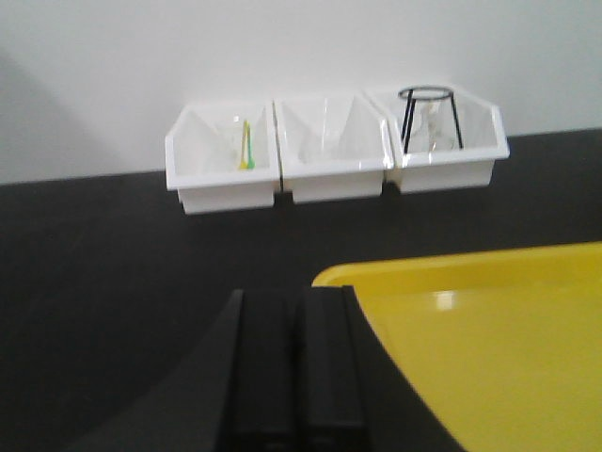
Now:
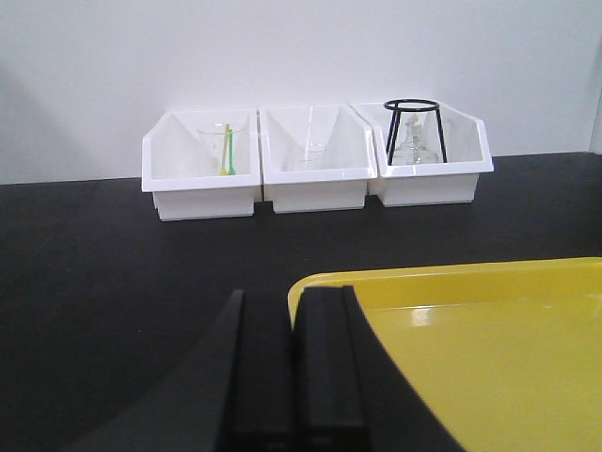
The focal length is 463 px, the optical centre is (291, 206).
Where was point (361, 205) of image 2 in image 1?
[378, 193]
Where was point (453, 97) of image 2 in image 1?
[468, 80]
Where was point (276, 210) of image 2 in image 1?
[295, 201]
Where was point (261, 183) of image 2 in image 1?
[280, 176]
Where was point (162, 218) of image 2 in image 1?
[187, 213]
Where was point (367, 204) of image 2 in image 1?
[384, 192]
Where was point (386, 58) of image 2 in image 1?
[399, 45]
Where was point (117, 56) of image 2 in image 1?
[135, 56]
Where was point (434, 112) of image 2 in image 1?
[448, 100]
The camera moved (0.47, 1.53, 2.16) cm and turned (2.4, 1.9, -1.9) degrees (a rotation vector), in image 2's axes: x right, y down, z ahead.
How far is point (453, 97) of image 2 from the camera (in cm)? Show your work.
In image 1: (468, 80)
Lens distortion: small
With the camera's turn undone = (468, 80) rotated by (-2.4, -1.9, 1.9) degrees = (453, 108)
Disparity in y = 108 − 97 = 11 px
Pixels from centre = 108 − 206 = -98 px
Depth = (focal length × move down − pixels from centre × move ahead) ÷ disparity = (463 × 1.53 − (-98) × 2.16) ÷ 11 = (708.39 − (-211.68)) ÷ 11 = 920.07 ÷ 11 = 83.6 cm
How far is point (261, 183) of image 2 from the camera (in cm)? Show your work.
In image 1: (280, 176)
Lens distortion: small
With the camera's turn undone = (280, 176) rotated by (-2.4, -1.9, 1.9) degrees = (265, 195)
Disparity in y = 195 − 183 = 12 px
Pixels from centre = 195 − 206 = -11 px
Depth = (focal length × move down − pixels from centre × move ahead) ÷ disparity = (463 × 1.53 − (-11) × 2.16) ÷ 12 = (708.39 − (-23.76)) ÷ 12 = 732.15 ÷ 12 = 61.0 cm
